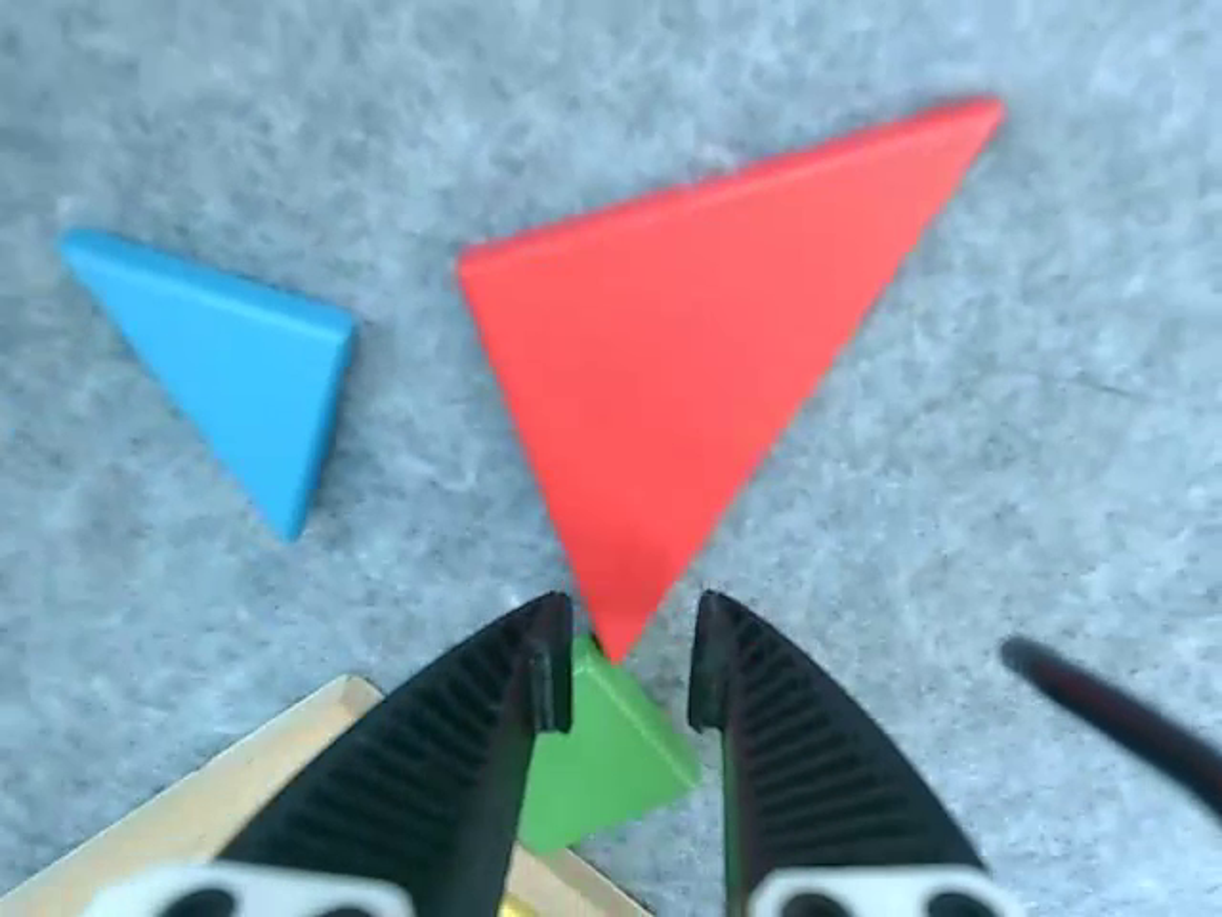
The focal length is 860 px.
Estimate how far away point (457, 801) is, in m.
0.085
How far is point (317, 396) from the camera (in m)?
0.111
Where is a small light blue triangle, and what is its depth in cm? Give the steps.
Position in the image: (230, 365)
Edges: (170, 393), (297, 294)
Size in the image = √((297 - 170)² + (393 - 294)²) = 161 px
Actual size ≈ 2.0 cm
Depth = focal length × actual size / size in the image = 860 × 2.0 / 161 = 10.7 cm
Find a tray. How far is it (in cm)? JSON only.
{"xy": [230, 791], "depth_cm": 14.4}
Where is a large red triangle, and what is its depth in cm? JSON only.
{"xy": [695, 325], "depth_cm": 11.0}
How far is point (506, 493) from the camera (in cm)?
13.0
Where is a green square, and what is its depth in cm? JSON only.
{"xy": [602, 747], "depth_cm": 14.4}
